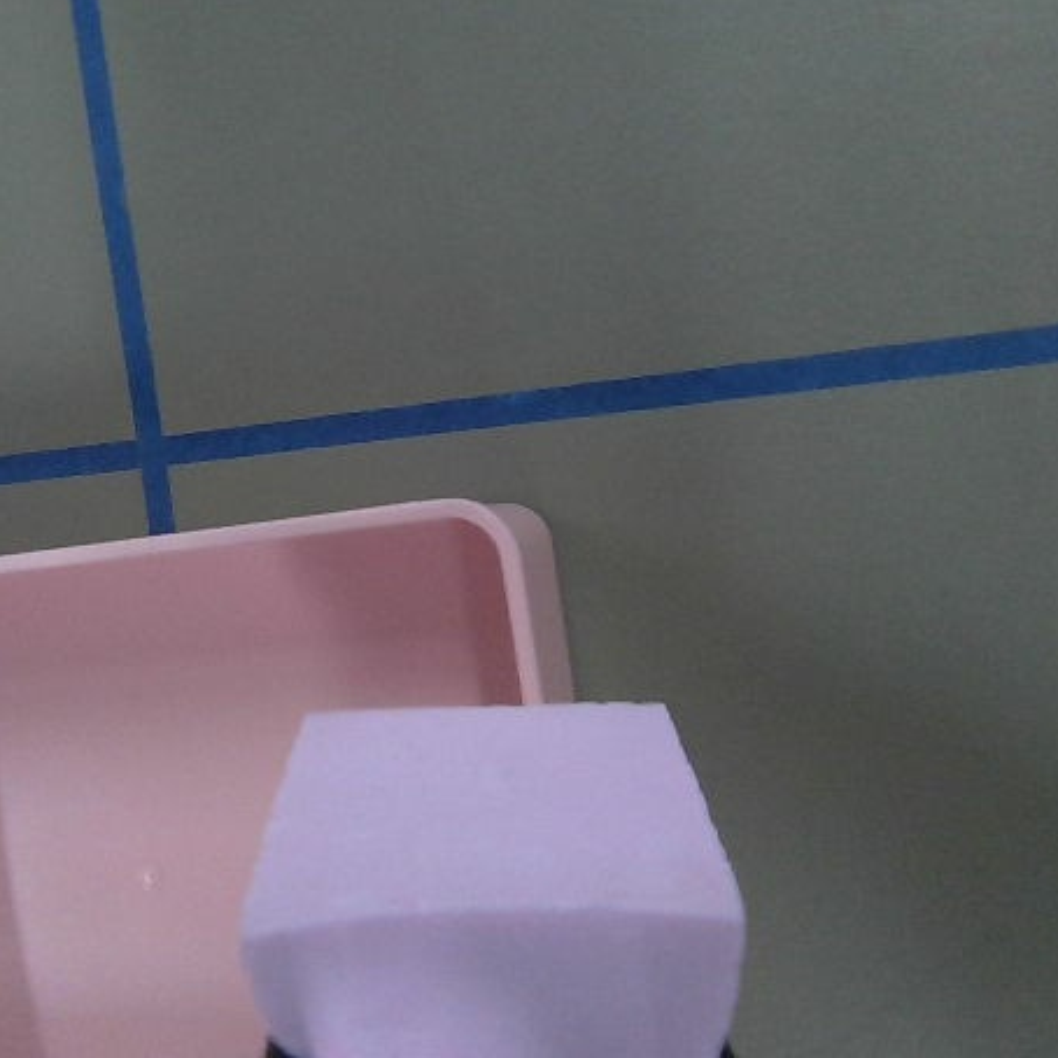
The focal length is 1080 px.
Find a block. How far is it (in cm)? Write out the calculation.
Pixel: (488, 882)
Edge pixels: (252, 880), (735, 880)
Apparent size = 735 - 252 = 483 px
Actual size ~ 5.8 cm
Distance from the camera = focal length * actual size / apparent size = 1080 * 5.8 / 483 = 13.0 cm
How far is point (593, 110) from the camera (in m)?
0.315
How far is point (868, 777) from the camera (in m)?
0.309
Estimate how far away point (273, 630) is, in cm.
35.3
